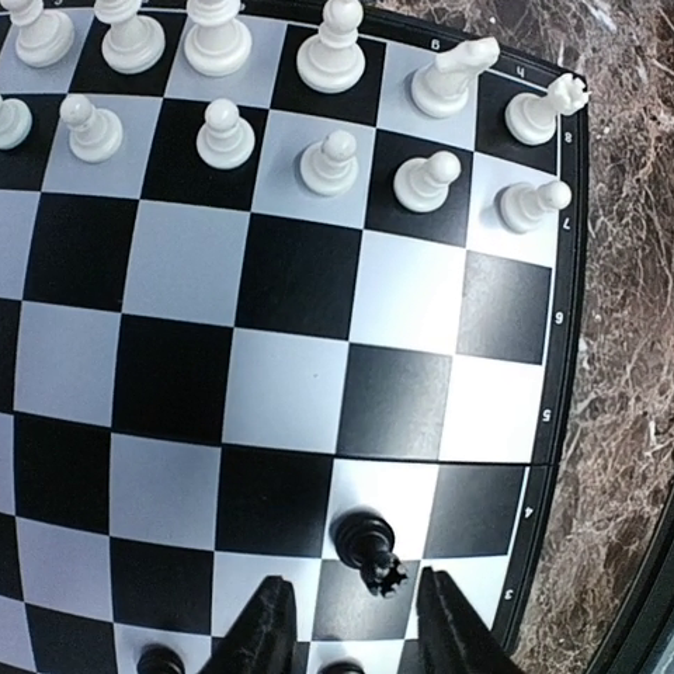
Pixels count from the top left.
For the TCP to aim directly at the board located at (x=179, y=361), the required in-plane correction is 4.7cm to the left and 3.1cm up.
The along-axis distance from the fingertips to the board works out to 4.8cm.
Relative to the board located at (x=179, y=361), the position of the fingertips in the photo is lower.
